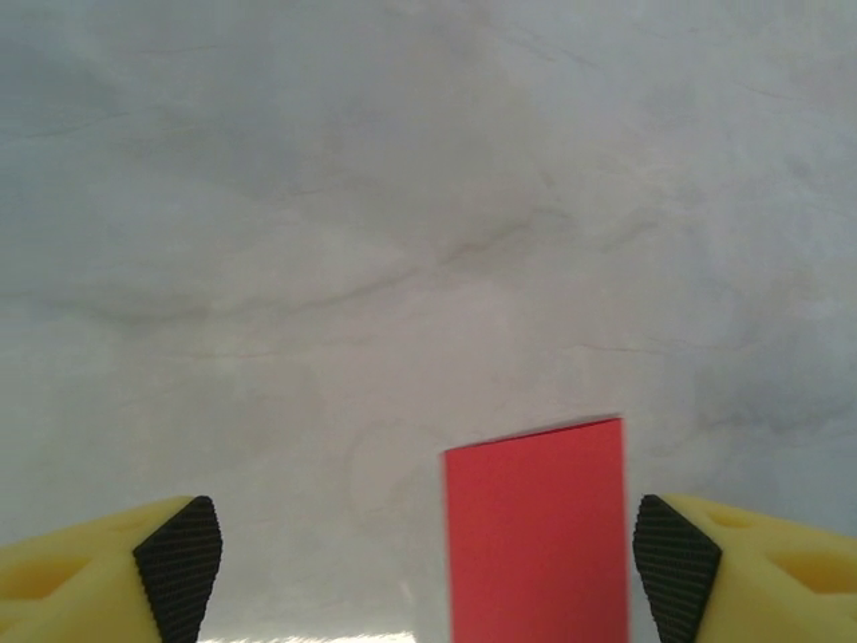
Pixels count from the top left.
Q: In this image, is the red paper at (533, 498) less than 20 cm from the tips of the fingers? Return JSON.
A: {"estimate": true}
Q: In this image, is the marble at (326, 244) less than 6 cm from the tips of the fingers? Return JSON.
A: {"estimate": false}
